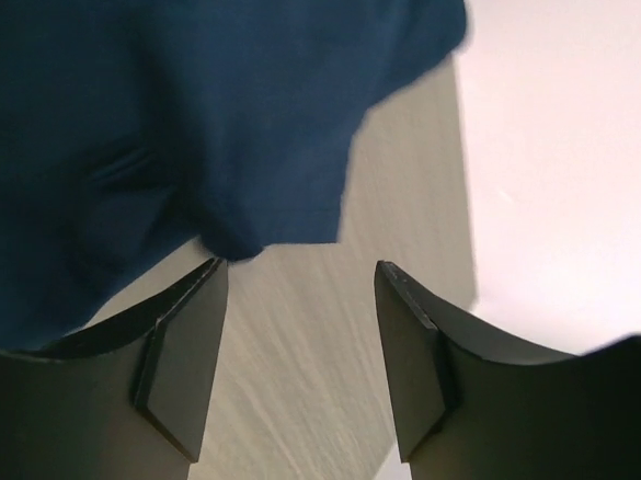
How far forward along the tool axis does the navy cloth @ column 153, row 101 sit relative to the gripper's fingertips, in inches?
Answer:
2.3 inches
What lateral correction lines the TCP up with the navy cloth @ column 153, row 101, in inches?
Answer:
left: 2.2 inches
